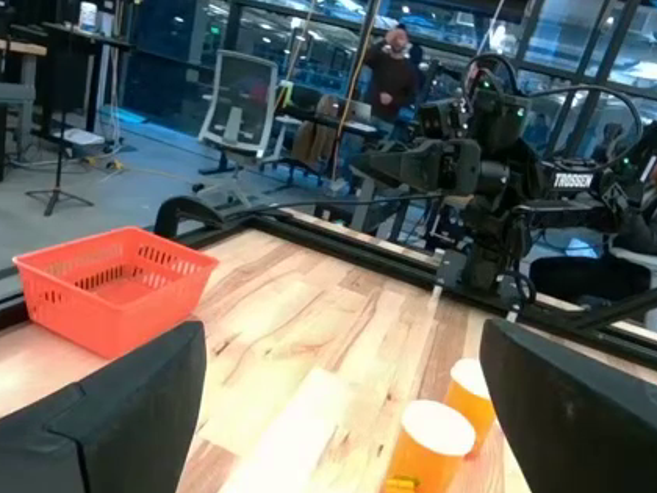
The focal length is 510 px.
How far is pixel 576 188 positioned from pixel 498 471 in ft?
1.63

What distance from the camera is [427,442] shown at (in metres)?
0.30

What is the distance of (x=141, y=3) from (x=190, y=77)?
2.005 ft

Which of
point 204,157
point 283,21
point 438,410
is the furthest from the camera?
point 204,157

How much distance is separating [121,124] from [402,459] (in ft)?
14.30

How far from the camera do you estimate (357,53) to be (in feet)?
11.10

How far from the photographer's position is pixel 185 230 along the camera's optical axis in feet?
2.37

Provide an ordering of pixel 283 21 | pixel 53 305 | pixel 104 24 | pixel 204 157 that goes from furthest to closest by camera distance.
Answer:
pixel 204 157, pixel 283 21, pixel 104 24, pixel 53 305

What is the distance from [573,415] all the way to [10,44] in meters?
3.13

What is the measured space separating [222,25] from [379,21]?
1.20m

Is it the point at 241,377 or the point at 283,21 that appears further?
the point at 283,21

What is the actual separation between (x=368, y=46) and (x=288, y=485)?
3421 mm

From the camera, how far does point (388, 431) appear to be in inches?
15.99

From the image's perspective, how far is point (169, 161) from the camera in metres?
3.98

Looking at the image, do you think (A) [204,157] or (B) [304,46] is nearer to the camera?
(B) [304,46]

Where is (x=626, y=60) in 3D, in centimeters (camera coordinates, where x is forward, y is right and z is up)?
(334.7, 190.8, 119.4)

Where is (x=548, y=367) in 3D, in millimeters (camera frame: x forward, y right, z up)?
(83, 35, -19)

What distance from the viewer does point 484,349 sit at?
0.11m

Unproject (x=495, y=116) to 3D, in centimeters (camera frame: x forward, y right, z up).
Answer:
(62.5, 20.1, 15.7)

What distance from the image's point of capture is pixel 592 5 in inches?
119.46

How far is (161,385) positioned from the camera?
0.262 ft

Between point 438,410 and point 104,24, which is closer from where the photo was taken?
point 438,410

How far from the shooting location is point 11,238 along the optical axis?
2.34 meters
